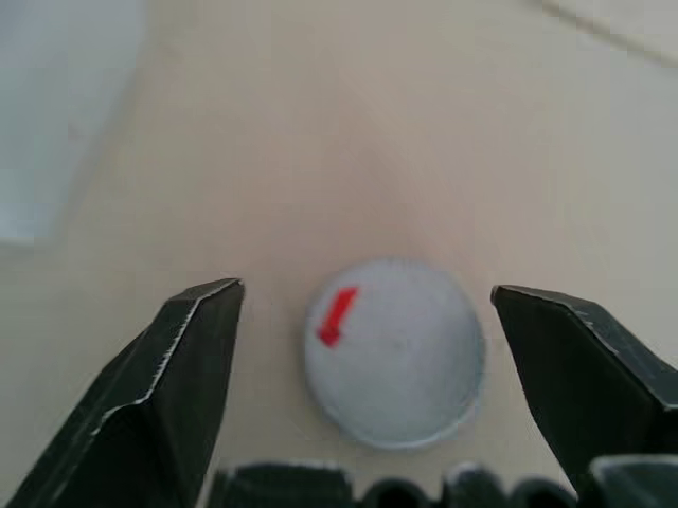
<question>Is the lid located at (x=397, y=351) more distant from the camera than 8.6cm? Answer in JSON.</question>
<answer>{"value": true}</answer>
<question>So how far away from us is the spot at (x=392, y=366) in this picture? I need it in cm. No need to be exact. Answer in JSON.</question>
<answer>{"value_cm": 11}</answer>
<question>Could you estimate how far the spot at (x=344, y=357) is from the camera? I need it in cm. No need to be exact. Answer in JSON.</question>
<answer>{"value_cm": 11}</answer>
<question>I want the one farther from the camera, the spot at (x=602, y=372) or the spot at (x=429, y=277). Answer in JSON.</question>
<answer>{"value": "spot at (x=429, y=277)"}</answer>
<question>Can you measure the spot at (x=344, y=357) to the spot at (x=602, y=372)? I need it in cm. No need to be exact. Answer in JSON.</question>
<answer>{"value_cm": 6}</answer>
<question>distance from camera to the spot at (x=443, y=359)? I need it in cm. No need to be exact. Answer in JSON.</question>
<answer>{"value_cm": 11}</answer>
<question>Depth to the spot at (x=220, y=362), please. I need it in cm. No need to be exact. Answer in JSON.</question>
<answer>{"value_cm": 8}</answer>
<question>Give the depth of the spot at (x=195, y=301) relative to the camera. I need it in cm. No need to be exact. Answer in JSON.</question>
<answer>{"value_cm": 7}</answer>
